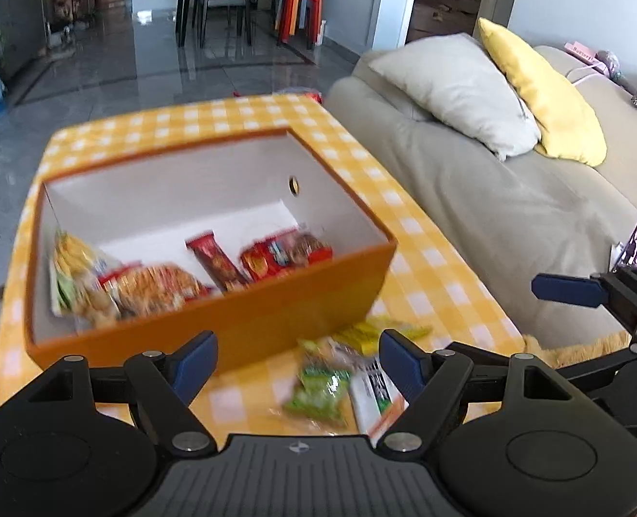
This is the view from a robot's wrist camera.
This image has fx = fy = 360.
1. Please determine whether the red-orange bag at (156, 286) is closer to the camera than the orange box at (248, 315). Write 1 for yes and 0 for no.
0
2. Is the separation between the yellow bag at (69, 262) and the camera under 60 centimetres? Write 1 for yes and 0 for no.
1
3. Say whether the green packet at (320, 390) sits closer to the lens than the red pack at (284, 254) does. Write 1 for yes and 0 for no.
1
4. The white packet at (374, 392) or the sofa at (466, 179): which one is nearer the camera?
It looks like the white packet is nearer.
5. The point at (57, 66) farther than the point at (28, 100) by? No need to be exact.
It's 46 centimetres farther away.
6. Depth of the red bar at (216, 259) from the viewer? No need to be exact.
Around 37 centimetres.
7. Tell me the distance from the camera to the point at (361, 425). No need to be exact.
The point at (361, 425) sits about 28 centimetres away.
